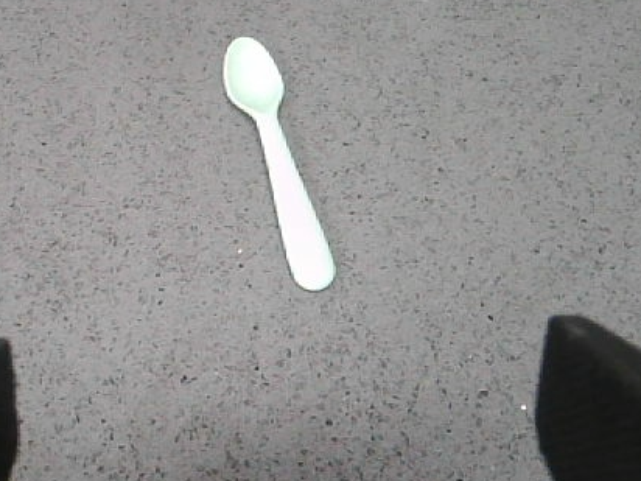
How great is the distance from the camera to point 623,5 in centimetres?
49.5

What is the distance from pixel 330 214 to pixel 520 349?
114 mm

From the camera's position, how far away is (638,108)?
1.496 feet

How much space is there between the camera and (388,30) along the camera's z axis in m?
0.469

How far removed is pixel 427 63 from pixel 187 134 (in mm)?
151

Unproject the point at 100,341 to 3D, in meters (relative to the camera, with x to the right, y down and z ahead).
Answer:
(-0.103, 0.047, 0.360)

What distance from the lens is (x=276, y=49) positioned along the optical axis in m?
0.454

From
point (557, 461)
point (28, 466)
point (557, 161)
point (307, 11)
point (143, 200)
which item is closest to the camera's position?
point (557, 461)

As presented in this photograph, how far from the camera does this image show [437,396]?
0.365 metres

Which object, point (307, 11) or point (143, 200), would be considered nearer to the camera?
point (143, 200)

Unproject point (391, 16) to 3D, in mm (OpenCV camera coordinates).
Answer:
(44, -140, 474)

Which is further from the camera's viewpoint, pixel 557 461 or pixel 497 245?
pixel 497 245

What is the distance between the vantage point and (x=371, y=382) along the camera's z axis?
36.4 centimetres

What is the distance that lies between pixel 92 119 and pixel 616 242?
28.8 centimetres

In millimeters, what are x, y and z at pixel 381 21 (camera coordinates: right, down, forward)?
(38, -136, 472)

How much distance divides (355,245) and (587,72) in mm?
188

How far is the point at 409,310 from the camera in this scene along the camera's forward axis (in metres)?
0.383

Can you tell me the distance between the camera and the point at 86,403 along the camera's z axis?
0.346 meters

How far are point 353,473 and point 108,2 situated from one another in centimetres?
30.9

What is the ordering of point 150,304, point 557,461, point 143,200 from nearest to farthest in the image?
point 557,461 < point 150,304 < point 143,200

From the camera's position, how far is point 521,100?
451mm

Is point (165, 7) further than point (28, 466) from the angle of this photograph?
Yes

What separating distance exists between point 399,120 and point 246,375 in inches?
6.74
